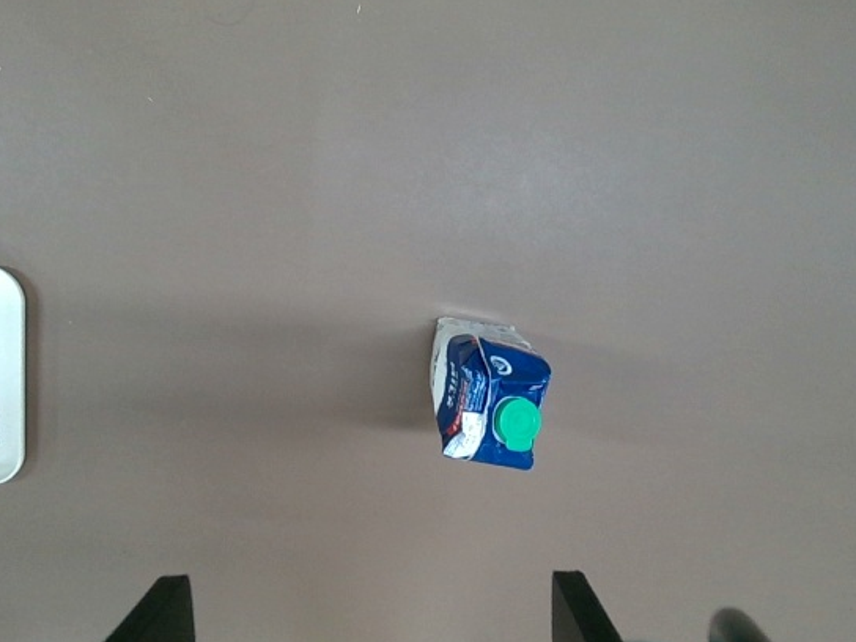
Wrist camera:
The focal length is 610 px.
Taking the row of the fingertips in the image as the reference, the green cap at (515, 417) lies above it.
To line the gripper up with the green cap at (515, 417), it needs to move 8 cm to the right.
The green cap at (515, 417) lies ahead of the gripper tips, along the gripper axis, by 25 cm.
